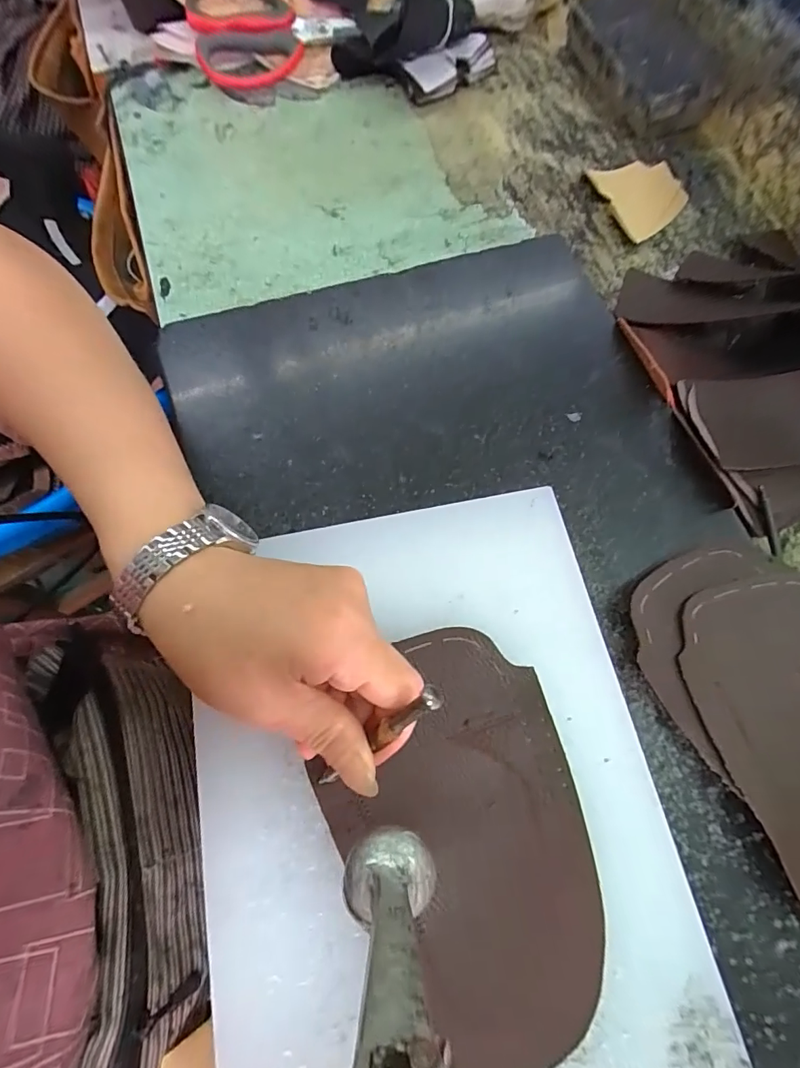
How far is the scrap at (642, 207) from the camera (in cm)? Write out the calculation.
Endpoints: (588, 169), (639, 244)
True size: about 8.0 cm
Size in the image = sqrt((639 - 588)^2 + (244 - 169)^2) = 91 px
Focal length: about 470 px
Depth = focal length * true size / size in the image = 470 * 8.0 / 91 = 41.3 cm
